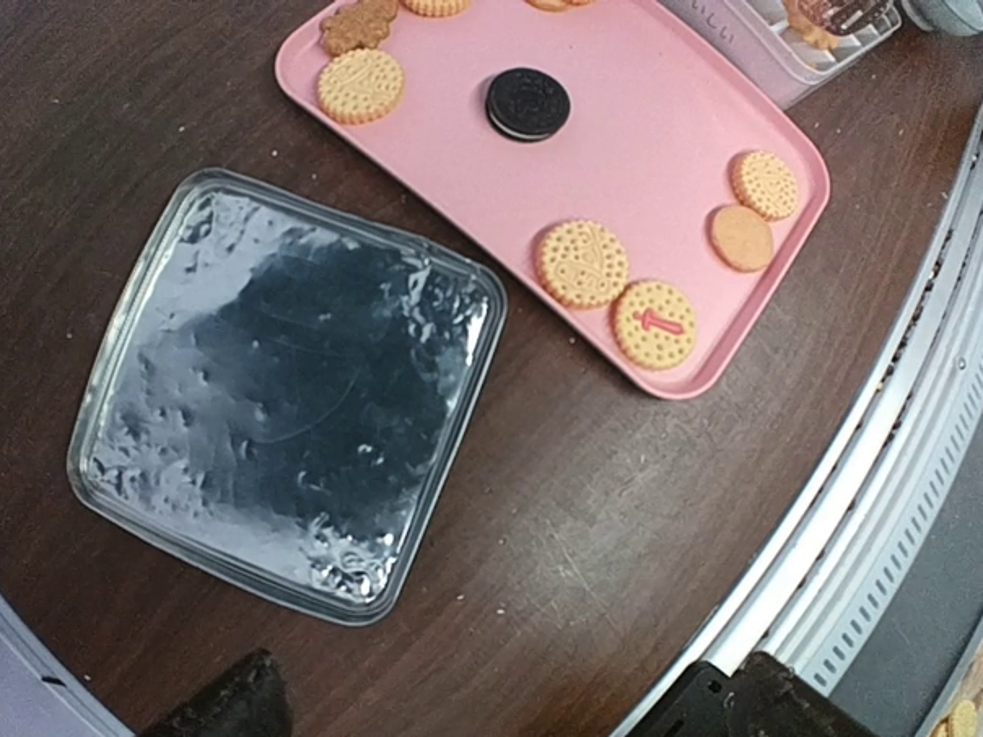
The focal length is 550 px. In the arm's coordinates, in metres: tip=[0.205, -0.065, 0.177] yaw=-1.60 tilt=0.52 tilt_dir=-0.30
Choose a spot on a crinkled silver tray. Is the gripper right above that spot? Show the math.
Crinkled silver tray: pixel (297, 353)
Going straight down, the gripper lands at: (456, 540)
Error right in the picture ≈ -0.080 m
Error up in the picture ≈ 0.090 m
Picture right, in the arm's axes = (cos(yaw), sin(yaw)) = (cos(-1.60), sin(-1.60)) = (-0.029, -1.000)
Picture up, in the arm's axes = (-sin(yaw), cos(yaw)) = (1.000, -0.029)
Move = error right * picture right + error up * picture up = -0.080 * (-0.029, -1.000) + 0.090 * (1.000, -0.029) = (0.092, 0.077) m
Goal = tip + move = (0.205, -0.065) + (0.092, 0.077) = (0.297, 0.012) m
Distance to move = sqrt(0.092^2 + 0.077^2) = 0.120 m
Lined up (within 0.02 m)? 0.120 >= 0.02, so no
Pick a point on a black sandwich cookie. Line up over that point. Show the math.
Black sandwich cookie: pixel (528, 104)
Going straight down, the gripper lands at: (456, 540)
Error right in the picture ≈ 0.031 m
Error up in the picture ≈ 0.229 m
Picture right, in the arm's axes = (cos(yaw), sin(yaw)) = (cos(-1.60), sin(-1.60)) = (-0.029, -1.000)
Picture up, in the arm's axes = (-sin(yaw), cos(yaw)) = (1.000, -0.029)
Move = error right * picture right + error up * picture up = 0.031 * (-0.029, -1.000) + 0.229 * (1.000, -0.029) = (0.228, -0.038) m
Goal = tip + move = (0.205, -0.065) + (0.228, -0.038) = (0.433, -0.103) m
Distance to move = sqrt(0.228^2 + (-0.038)^2) = 0.231 m
Lined up before moving (within 0.02 m)? 0.231 >= 0.02, so no
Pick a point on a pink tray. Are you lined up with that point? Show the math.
Pink tray: pixel (661, 121)
Going straight down, the gripper lands at: (456, 540)
Error right in the picture ≈ 0.116 m
Error up in the picture ≈ 0.240 m
Picture right, in the arm's axes = (cos(yaw), sin(yaw)) = (cos(-1.60), sin(-1.60)) = (-0.029, -1.000)
Picture up, in the arm's axes = (-sin(yaw), cos(yaw)) = (1.000, -0.029)
Move = error right * picture right + error up * picture up = 0.116 * (-0.029, -1.000) + 0.240 * (1.000, -0.029) = (0.237, -0.123) m
Goal = tip + move = (0.205, -0.065) + (0.237, -0.123) = (0.442, -0.188) m
Distance to move = sqrt(0.237^2 + (-0.123)^2) = 0.267 m
Lined up (within 0.02 m)? 0.267 >= 0.02, so no
